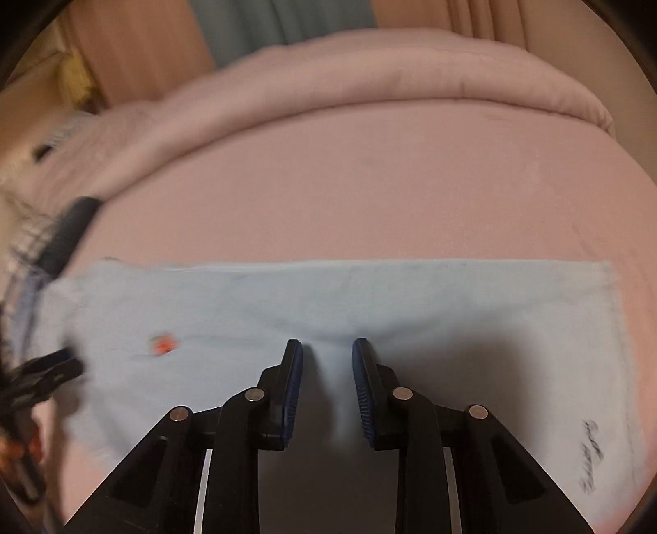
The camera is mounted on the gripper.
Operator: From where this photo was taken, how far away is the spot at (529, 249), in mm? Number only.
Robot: 133
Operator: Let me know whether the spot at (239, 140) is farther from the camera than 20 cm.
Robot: yes
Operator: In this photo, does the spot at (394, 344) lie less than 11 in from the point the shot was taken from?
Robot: yes
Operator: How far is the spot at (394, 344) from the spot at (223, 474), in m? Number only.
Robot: 0.101
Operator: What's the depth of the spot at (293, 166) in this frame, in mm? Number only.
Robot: 264
